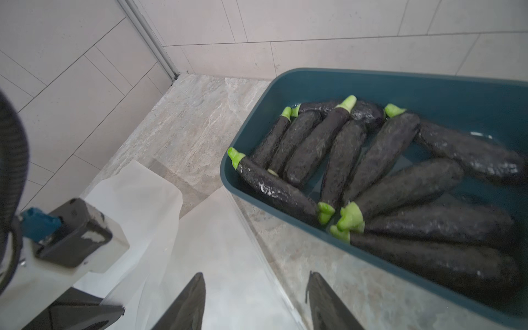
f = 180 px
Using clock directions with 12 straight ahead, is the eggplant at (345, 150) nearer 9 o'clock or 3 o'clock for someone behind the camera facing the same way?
3 o'clock
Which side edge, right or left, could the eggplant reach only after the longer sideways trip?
left
